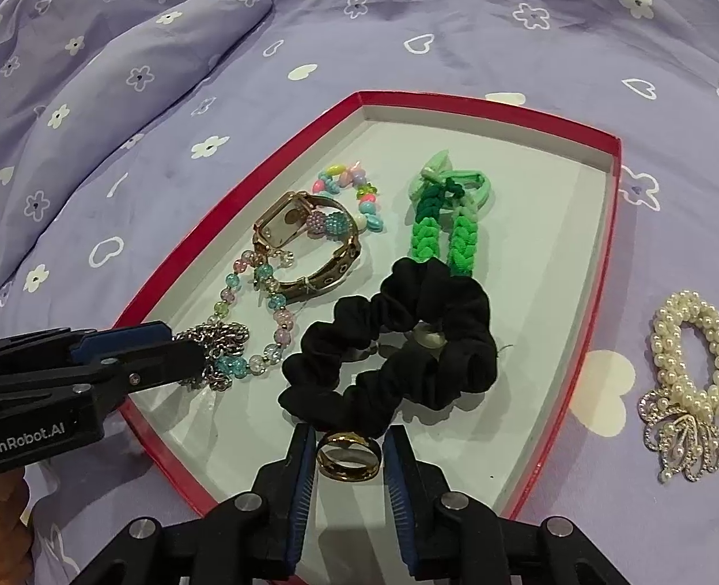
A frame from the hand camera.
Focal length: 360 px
> nearer the camera? the surface at (377, 502) or the surface at (173, 437)
The surface at (377, 502).
> Which is the closer of the two, the surface at (338, 524) or the surface at (437, 150)?
The surface at (338, 524).
> From the camera, how far is the surface at (94, 494)?
Approximately 120 mm.
> The surface at (197, 333) and the surface at (437, 150): distance?
Approximately 195 mm.
> Checking: how far is the surface at (554, 249) from the surface at (377, 502)?
Approximately 145 mm.
> Give me the range from the camera to the surface at (197, 333).
Approximately 175 mm.
